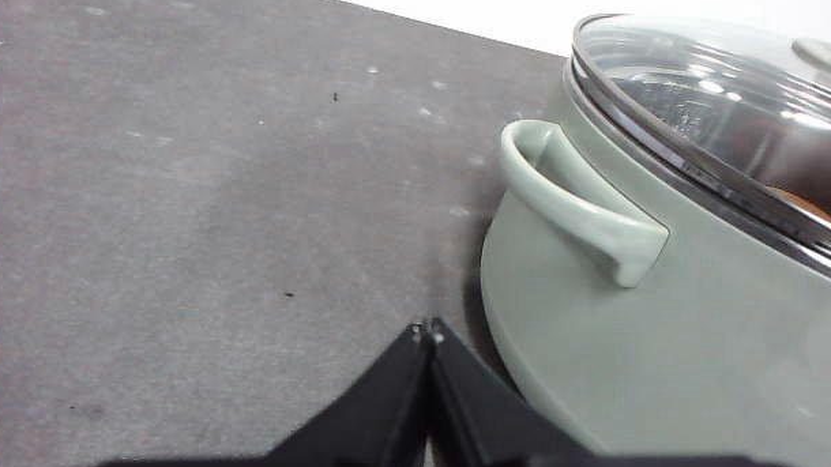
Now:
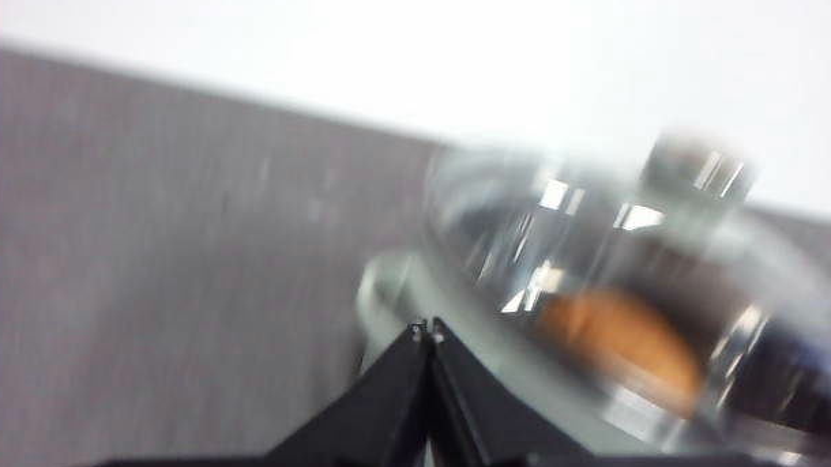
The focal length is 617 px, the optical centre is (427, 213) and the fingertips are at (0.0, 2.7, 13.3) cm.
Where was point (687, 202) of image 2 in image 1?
out of view
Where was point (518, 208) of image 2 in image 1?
[671, 87]
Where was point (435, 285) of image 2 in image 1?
[583, 152]
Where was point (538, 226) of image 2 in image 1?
[696, 109]
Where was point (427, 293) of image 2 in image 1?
[574, 157]
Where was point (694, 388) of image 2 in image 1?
out of view
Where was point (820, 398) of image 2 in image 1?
out of view
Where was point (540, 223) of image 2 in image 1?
[697, 106]
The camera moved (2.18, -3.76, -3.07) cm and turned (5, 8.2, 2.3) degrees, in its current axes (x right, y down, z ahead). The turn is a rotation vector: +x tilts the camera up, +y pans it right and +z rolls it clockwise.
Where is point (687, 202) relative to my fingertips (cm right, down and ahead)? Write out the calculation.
Same point in image 1: out of view, so can't triangulate
Depth by eye ~ 27.7 cm
Right of the camera = (x - centre x) * depth / focal length = (687 - 427) * 27.7 / 617 = 11.7 cm
Down from the camera = (y - centre y) * depth / focal length = (202 - 213) * 27.7 / 617 = -0.5 cm
From the fingertips = (right, down, depth) - fingertips = (11.7, -0.5, 27.7) - (0.0, 2.7, 13.3) = (11.7, -3.2, 14.4) cm
Between the fingers? no
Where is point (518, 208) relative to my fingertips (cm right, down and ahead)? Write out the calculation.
Same point in image 1: (671, 87)
Lens distortion: small
Without the rotation = (671, 87) rotated by (-5, -8.2, -2.3) degrees = (567, 139)
Shift in y = 139 - 208 = -69 px
Pixels from centre = 139 - 213 = -74 px
Depth = (focal length * move down - pixels from centre * move ahead) / shift = (617 * (-3.76) - (-74) * (-3.07)) / (-69) = (-2319.92 - 227.18) / (-69) = -2547.1 / (-69) = 36.9 cm
Right of the camera = (x - centre x) * depth / focal length = (518 - 427) * 36.9 / 617 = 5.4 cm
Down from the camera = (y - centre y) * depth / focal length = (208 - 213) * 36.9 / 617 = -0.3 cm
From the fingertips = (right, down, depth) - fingertips = (5.4, -0.3, 36.9) - (0.0, 2.7, 13.3) = (5.4, -3.0, 23.6) cm
Between the fingers? no
